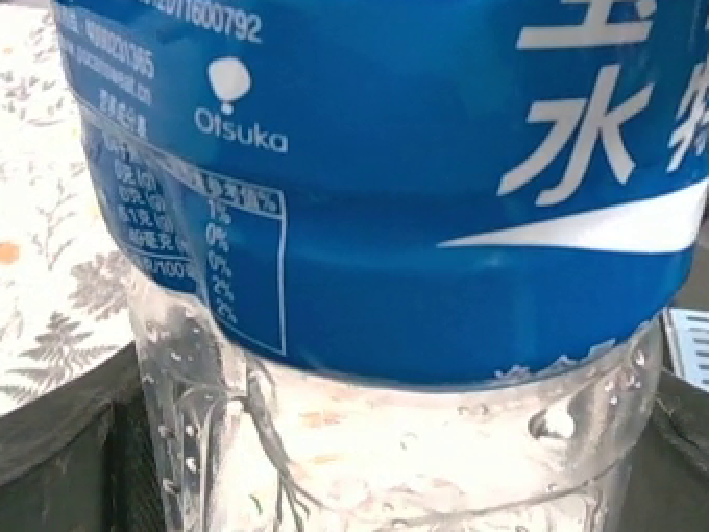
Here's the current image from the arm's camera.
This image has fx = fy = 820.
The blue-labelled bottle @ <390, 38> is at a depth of 2.2 inches.
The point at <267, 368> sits 3.0 inches from the camera.
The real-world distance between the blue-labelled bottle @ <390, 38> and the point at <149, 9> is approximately 0.8 inches.
